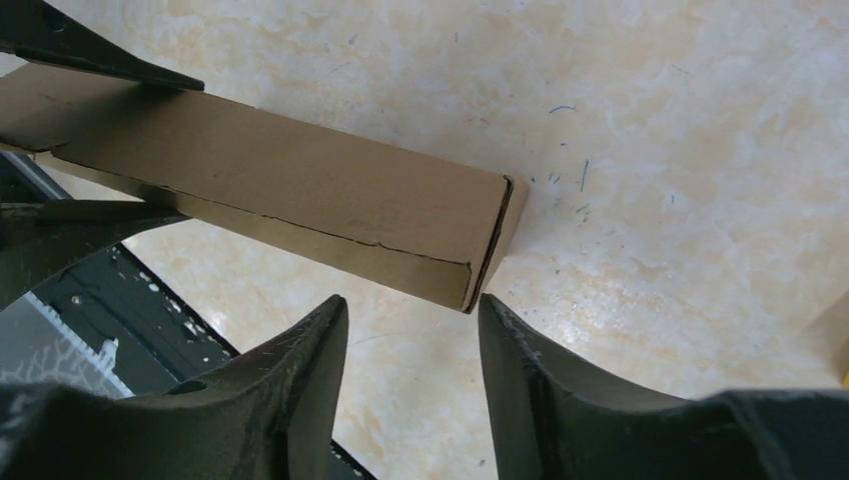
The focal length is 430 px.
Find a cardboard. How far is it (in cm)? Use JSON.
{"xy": [398, 215], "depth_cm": 16.8}
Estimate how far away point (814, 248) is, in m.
0.303
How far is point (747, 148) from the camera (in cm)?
30.8
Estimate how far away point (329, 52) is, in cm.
38.0
